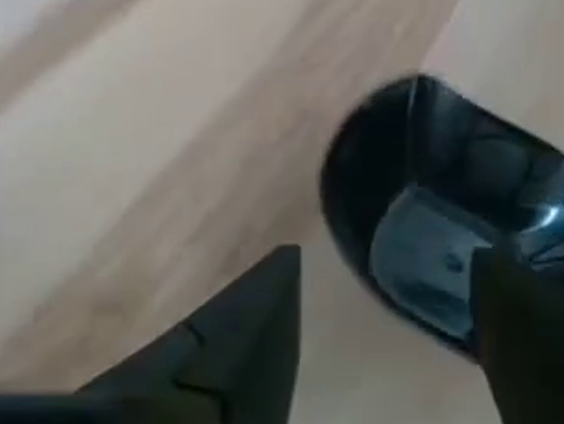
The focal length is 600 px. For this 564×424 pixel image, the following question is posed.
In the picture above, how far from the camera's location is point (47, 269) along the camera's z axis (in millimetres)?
163

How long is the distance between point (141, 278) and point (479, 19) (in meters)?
0.169

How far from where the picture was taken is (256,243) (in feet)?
0.596

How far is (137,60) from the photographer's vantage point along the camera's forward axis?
0.189 m

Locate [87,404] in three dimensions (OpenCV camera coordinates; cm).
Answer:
(-1.1, 1.1, 3.7)

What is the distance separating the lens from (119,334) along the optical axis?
16.4 centimetres

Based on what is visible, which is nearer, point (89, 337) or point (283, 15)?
point (89, 337)

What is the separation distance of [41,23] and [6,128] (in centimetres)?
3.6

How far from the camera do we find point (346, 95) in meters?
0.207

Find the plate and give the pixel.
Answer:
(459, 221)

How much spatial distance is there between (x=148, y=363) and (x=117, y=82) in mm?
135

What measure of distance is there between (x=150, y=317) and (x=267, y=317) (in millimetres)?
96

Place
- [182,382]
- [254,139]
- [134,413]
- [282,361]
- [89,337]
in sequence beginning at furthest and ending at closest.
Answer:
[254,139] → [89,337] → [282,361] → [182,382] → [134,413]

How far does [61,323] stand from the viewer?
161 mm

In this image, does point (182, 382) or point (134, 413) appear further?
point (182, 382)

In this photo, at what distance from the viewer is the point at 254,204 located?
186mm

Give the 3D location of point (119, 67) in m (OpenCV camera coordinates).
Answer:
(-0.050, -0.045, 0.186)

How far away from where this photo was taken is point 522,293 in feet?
0.273
